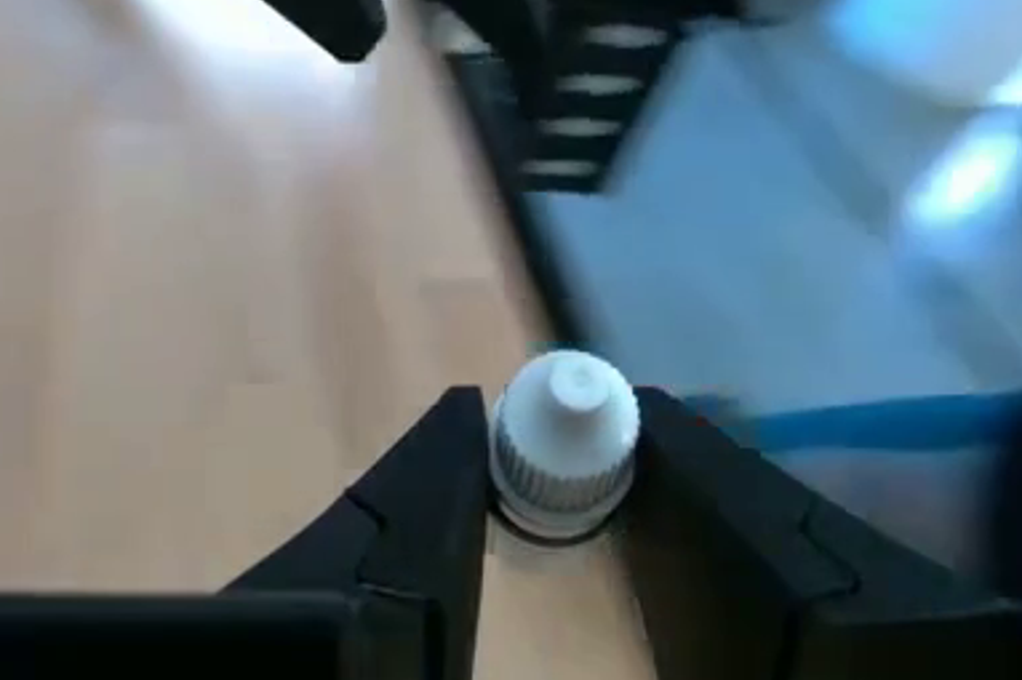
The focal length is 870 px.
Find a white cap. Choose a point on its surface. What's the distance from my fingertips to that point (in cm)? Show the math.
Where the fingertips would meet: at (549, 427), depth: about 11.0 cm
White cap: at (561, 436), depth: about 8.6 cm
Ahead = object depth - fingertip depth = 8.6 - 11.0 = -2.4 cm
Right of the fingertips: about -0.1 cm
Down from the fingertips: about -0.3 cm
Straight-line distance = sqrt(ahead^2 + right^2 + down^2) = sqrt((-2.4)^2 + (-0.1)^2 + (-0.3)^2) = 2.4 cm
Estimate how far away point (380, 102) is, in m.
0.473
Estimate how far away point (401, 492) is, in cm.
7.5
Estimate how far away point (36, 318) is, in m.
0.308
